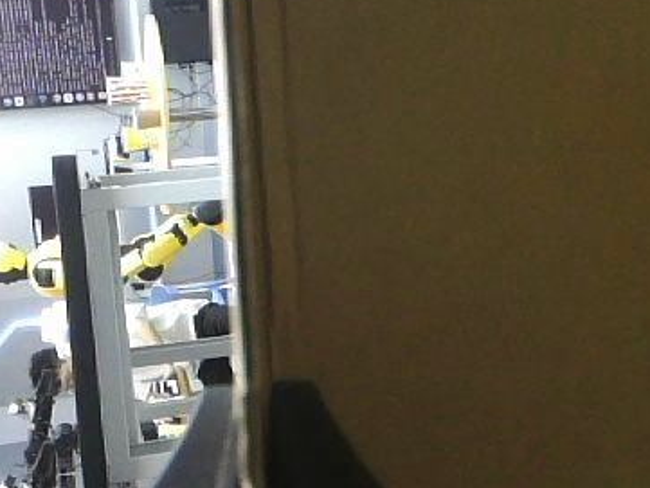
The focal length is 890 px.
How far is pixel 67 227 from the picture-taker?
1.58 meters

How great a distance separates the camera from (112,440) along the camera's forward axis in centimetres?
168.6

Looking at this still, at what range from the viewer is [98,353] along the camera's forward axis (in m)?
1.65

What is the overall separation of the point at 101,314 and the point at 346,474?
1.60 meters

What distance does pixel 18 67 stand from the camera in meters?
4.72

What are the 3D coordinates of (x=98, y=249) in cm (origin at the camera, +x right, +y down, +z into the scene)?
(-41.6, 1.0, 160.5)

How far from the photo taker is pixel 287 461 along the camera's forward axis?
96mm

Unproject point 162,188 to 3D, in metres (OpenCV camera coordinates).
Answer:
(-0.310, -0.107, 1.684)

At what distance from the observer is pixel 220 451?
3.82 inches

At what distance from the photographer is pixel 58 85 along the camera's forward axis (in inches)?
188.17

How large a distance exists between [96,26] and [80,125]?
55.0 cm

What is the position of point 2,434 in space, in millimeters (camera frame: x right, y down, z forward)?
(-1847, 1097, 5028)

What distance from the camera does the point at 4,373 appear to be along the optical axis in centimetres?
501.6

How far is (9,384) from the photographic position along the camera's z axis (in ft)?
16.51
